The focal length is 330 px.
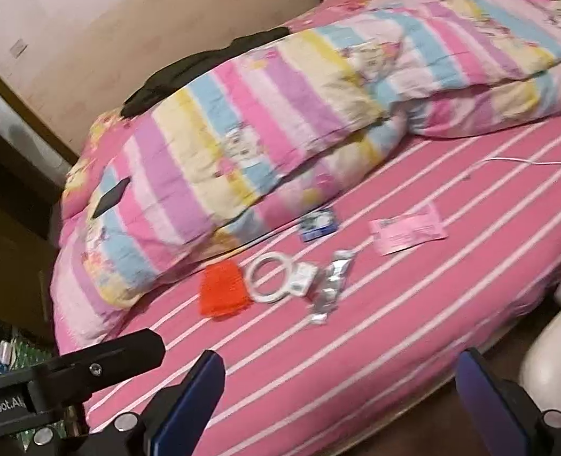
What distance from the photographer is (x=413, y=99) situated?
596 millimetres

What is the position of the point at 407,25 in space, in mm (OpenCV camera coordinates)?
(249, -453, 586)

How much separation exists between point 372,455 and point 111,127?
1.297m

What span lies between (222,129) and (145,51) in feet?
4.266

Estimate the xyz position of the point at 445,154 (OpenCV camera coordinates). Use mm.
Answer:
(342, -166, 631)

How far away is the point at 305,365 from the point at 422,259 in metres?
0.272

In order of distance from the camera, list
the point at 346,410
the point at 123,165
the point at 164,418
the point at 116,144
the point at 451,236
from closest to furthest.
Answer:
the point at 164,418 → the point at 346,410 → the point at 451,236 → the point at 123,165 → the point at 116,144

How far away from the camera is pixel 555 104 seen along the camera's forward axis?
0.518m

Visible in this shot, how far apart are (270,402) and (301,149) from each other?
1.504 feet

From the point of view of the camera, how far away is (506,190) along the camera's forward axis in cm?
51.9

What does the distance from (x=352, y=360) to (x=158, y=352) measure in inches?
16.58

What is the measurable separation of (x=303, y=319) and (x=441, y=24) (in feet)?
2.272

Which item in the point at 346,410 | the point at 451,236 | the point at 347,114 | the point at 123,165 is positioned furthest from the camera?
the point at 123,165

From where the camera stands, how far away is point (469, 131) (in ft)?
1.998

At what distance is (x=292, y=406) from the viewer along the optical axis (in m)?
0.493

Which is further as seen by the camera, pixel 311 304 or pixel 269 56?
pixel 269 56

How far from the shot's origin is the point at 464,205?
1.790 feet

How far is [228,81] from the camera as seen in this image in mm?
713

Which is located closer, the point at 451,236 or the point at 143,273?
the point at 451,236

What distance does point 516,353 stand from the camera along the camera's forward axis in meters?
0.727

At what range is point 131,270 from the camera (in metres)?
0.675

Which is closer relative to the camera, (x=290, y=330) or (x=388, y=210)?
(x=290, y=330)

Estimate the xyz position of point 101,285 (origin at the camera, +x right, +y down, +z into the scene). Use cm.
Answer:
(-42.1, 11.6, 67.9)
